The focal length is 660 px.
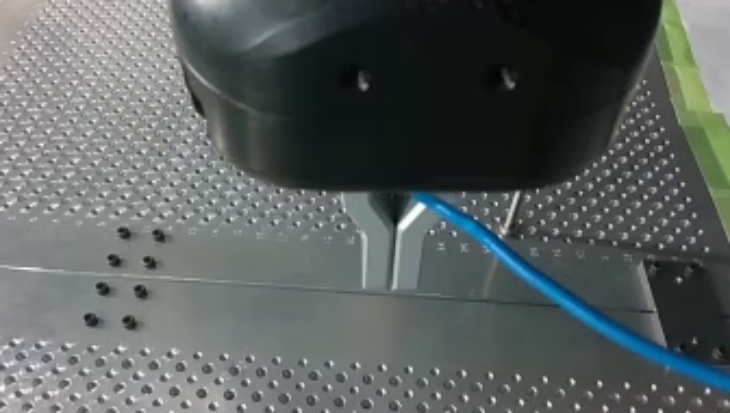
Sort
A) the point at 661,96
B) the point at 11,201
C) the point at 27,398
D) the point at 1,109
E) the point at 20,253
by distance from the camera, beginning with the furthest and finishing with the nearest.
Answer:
the point at 661,96, the point at 1,109, the point at 11,201, the point at 20,253, the point at 27,398

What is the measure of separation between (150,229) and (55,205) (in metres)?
0.094

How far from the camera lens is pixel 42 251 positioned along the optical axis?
55.1 centimetres

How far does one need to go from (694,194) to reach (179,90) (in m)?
0.526

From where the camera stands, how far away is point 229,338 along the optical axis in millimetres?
502

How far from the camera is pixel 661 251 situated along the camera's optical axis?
23.01 inches

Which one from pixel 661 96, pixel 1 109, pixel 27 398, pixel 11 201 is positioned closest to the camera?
pixel 27 398

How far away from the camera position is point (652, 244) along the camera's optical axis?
1.934ft

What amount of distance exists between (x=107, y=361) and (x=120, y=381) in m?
0.021

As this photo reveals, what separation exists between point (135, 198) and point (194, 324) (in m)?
0.154

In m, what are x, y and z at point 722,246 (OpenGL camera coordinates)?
(0.313, -0.036, -0.592)

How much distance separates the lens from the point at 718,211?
62.0 centimetres

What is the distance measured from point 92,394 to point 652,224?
491mm

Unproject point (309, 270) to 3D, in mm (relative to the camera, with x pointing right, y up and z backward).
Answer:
(-47, -54, -551)

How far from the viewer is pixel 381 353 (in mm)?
500

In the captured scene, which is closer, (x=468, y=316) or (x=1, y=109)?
(x=468, y=316)

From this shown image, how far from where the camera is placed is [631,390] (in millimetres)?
490

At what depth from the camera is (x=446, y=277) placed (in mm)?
553

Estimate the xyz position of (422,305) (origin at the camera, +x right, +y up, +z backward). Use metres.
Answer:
(0.047, -0.080, -0.532)

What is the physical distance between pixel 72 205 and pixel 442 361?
13.97 inches

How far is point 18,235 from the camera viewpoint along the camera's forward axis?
0.561m

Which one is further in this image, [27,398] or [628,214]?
[628,214]

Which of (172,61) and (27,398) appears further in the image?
(172,61)
